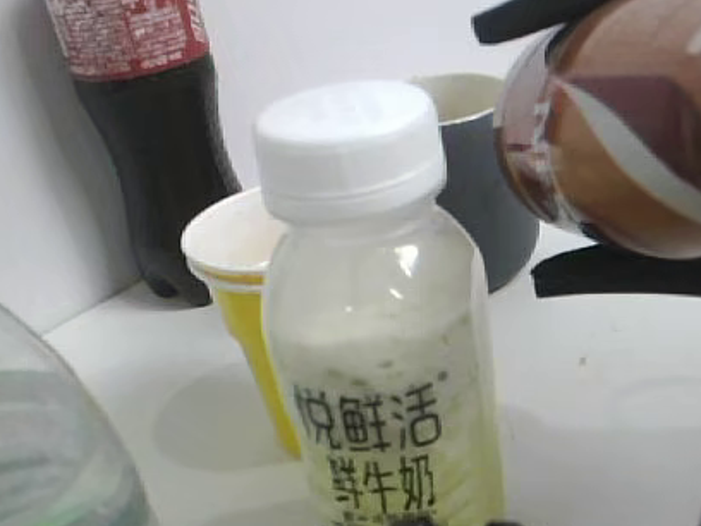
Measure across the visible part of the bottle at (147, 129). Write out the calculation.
Physical size ≈ 5.3 cm
Edge pixels: (106, 143), (217, 106)
Apparent size = √((217 - 106)² + (143 - 106)²) = 117 px
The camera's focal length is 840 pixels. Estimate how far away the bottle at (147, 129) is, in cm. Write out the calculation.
Distance = focal length × physical size / apparent size = 840 × 5.3 / 117 = 38.1 cm
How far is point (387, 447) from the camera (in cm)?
19.4
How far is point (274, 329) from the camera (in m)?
0.190
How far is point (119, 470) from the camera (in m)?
0.152
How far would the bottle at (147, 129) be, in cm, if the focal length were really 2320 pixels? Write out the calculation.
Distance = focal length × physical size / apparent size = 2320 × 5.3 / 117 = 105.1 cm
